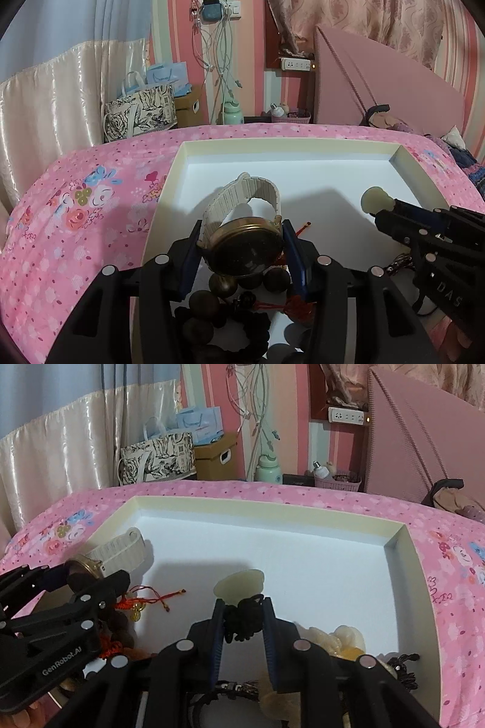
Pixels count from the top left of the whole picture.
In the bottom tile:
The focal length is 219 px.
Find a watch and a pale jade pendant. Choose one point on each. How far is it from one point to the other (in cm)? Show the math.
Watch: at (94, 566), depth ≈ 13.7 cm
Pale jade pendant: at (240, 586), depth ≈ 12.8 cm
Gap in the image plane ≈ 11.0 cm
Depth gap = 13.7 - 12.8 = 0.9 cm
Straight-line distance = √(gap in the image plane² + depth gap²) = √(11.0² + 0.9²) = 11.0 cm
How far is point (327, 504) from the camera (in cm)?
25.8
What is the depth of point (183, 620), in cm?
16.3
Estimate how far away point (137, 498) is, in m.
0.267
